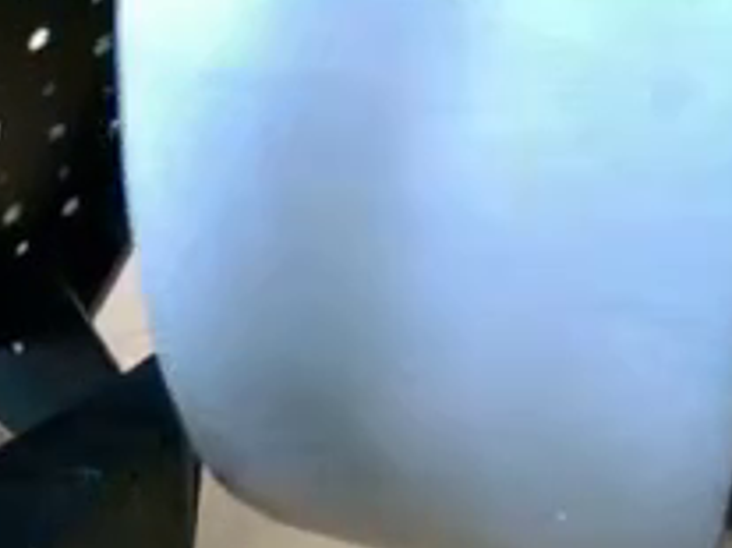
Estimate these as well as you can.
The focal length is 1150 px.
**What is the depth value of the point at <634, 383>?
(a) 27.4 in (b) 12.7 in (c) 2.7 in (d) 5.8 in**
c

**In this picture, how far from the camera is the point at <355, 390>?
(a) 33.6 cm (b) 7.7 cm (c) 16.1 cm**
b

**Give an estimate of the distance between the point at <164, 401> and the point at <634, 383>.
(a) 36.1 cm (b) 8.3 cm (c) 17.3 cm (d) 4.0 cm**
d

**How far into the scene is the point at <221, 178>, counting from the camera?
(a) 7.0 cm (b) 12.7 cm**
a

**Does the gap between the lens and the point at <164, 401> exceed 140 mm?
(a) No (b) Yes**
a

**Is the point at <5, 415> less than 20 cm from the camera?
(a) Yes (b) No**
b

